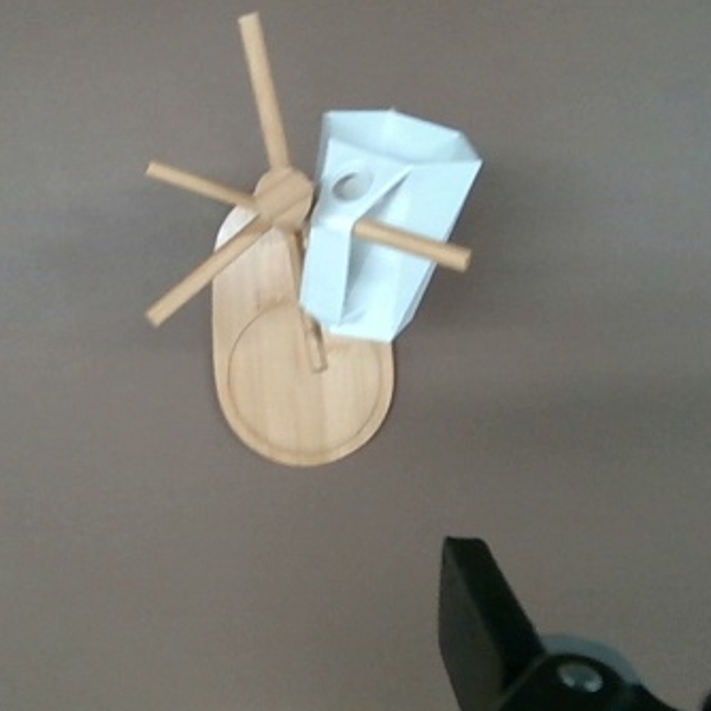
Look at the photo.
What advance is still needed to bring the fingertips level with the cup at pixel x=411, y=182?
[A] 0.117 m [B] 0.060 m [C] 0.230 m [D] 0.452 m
C
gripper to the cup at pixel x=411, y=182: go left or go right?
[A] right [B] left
A
